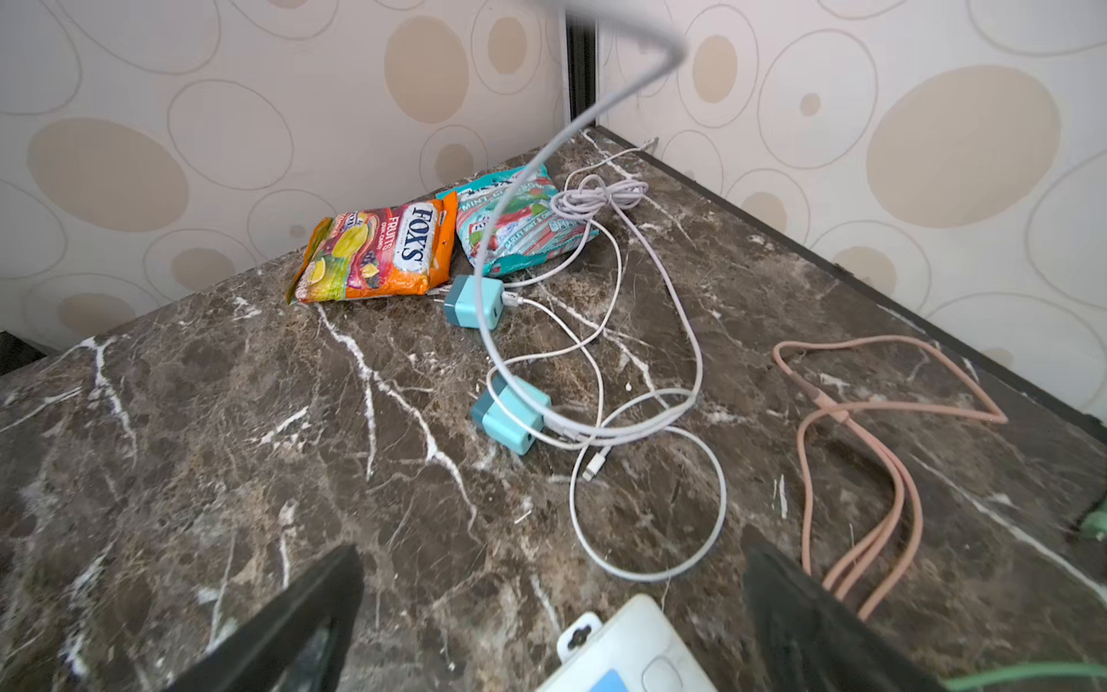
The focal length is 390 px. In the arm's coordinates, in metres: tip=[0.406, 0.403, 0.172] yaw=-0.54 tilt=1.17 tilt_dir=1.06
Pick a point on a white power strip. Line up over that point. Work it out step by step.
White power strip: at (632, 657)
Going straight down, the gripper lands at: (572, 635)
Gap right in the picture ≈ 0.029 m
Gap up in the picture ≈ -0.009 m
Picture right, in the arm's axes = (cos(yaw), sin(yaw)) = (cos(-0.54), sin(-0.54)) = (0.858, -0.514)
Picture up, in the arm's axes = (-sin(yaw), cos(yaw)) = (0.514, 0.858)
Move = gap right × picture right + gap up × picture up = 0.029 × (0.858, -0.514) + (-0.009) × (0.514, 0.858) = (0.020, -0.023) m
New position = tip + move = (0.406, 0.403) + (0.020, -0.023) = (0.426, 0.380) m
Distance to move = √(0.020² + (-0.023)²) = 0.030 m
Already lined up (within 0.02 m)? 0.030 ≥ 0.02, so no
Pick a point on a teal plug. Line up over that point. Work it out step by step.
Teal plug: at (505, 431)
Going straight down, the gripper lands at: (572, 635)
Gap right in the picture ≈ -0.040 m
Gap up in the picture ≈ 0.106 m
Picture right, in the arm's axes = (cos(yaw), sin(yaw)) = (cos(-0.54), sin(-0.54)) = (0.858, -0.514)
Picture up, in the arm's axes = (-sin(yaw), cos(yaw)) = (0.514, 0.858)
Move = gap right × picture right + gap up × picture up = -0.040 × (0.858, -0.514) + 0.106 × (0.514, 0.858) = (0.020, 0.112) m
New position = tip + move = (0.406, 0.403) + (0.020, 0.112) = (0.426, 0.515) m
Distance to move = √(0.020² + 0.112²) = 0.114 m
Already lined up (within 0.02 m)? 0.114 ≥ 0.02, so no
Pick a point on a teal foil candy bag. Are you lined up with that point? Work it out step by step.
Teal foil candy bag: at (532, 234)
Going straight down, the gripper lands at: (572, 635)
Gap right in the picture ≈ -0.026 m
Gap up in the picture ≈ 0.300 m
Picture right, in the arm's axes = (cos(yaw), sin(yaw)) = (cos(-0.54), sin(-0.54)) = (0.858, -0.514)
Picture up, in the arm's axes = (-sin(yaw), cos(yaw)) = (0.514, 0.858)
Move = gap right × picture right + gap up × picture up = -0.026 × (0.858, -0.514) + 0.300 × (0.514, 0.858) = (0.132, 0.271) m
New position = tip + move = (0.406, 0.403) + (0.132, 0.271) = (0.538, 0.674) m
Distance to move = √(0.132² + 0.271²) = 0.301 m
Lined up (within 0.02 m)? 0.301 ≥ 0.02, so no
